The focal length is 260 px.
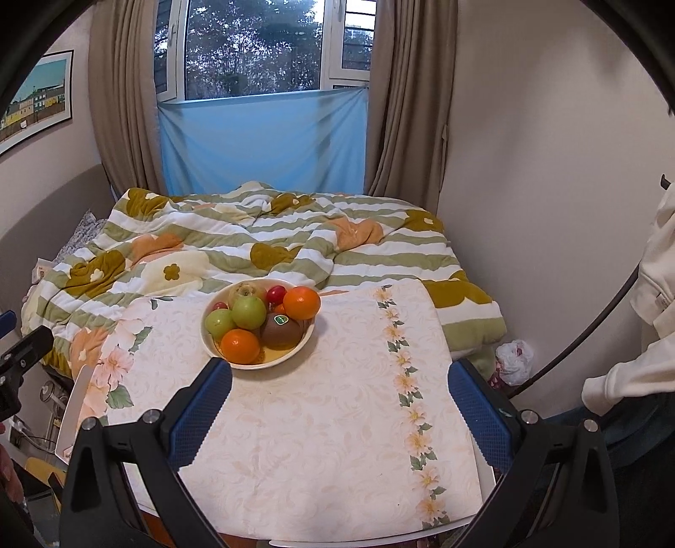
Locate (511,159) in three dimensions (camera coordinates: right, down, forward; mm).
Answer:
(639, -472, 710)

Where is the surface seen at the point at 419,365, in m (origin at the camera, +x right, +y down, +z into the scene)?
(0.132, 0.126, 0.392)

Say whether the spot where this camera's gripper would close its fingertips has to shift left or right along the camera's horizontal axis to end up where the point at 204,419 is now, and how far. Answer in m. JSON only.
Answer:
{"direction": "left", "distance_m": 0.051}

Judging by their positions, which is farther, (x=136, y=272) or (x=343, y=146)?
(x=343, y=146)

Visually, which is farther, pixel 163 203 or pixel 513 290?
pixel 163 203

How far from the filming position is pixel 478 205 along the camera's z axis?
0.984 m

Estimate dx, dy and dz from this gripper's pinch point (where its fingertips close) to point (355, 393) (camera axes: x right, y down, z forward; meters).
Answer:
(0.023, 0.116, 0.227)

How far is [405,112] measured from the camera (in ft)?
3.636

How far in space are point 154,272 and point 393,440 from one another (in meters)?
0.895

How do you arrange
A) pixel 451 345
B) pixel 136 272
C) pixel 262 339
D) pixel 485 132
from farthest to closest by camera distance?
1. pixel 485 132
2. pixel 136 272
3. pixel 451 345
4. pixel 262 339

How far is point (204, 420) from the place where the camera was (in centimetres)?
7.9

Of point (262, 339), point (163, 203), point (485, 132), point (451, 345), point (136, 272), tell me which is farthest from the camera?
point (163, 203)

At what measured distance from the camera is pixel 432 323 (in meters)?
0.448

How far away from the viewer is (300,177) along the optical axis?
1.505m

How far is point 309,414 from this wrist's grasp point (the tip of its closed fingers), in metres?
0.245

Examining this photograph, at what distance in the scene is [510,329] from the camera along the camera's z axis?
0.796 m

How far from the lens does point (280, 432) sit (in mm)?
304

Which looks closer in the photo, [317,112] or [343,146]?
[317,112]

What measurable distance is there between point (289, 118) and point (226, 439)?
1.550 m

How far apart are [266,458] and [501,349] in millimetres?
796

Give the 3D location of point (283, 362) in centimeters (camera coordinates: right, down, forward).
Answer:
(-8.6, 11.7, 38.9)

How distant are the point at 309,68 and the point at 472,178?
1.085m

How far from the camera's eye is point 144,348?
0.373m

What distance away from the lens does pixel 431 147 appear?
1.250m

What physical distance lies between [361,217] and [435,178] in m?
0.564

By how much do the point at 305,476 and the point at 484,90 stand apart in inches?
54.00

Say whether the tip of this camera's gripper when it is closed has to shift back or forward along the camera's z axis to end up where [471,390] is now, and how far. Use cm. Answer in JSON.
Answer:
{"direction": "back", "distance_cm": 4.4}
